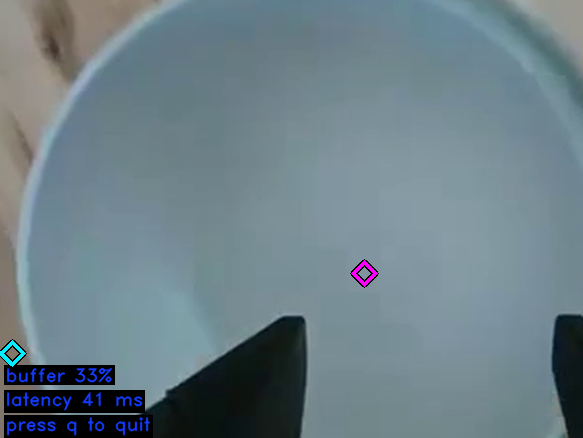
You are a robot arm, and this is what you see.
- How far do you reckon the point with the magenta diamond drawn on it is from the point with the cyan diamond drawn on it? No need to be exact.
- 0.14 m
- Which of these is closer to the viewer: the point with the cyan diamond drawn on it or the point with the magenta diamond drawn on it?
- the point with the magenta diamond drawn on it
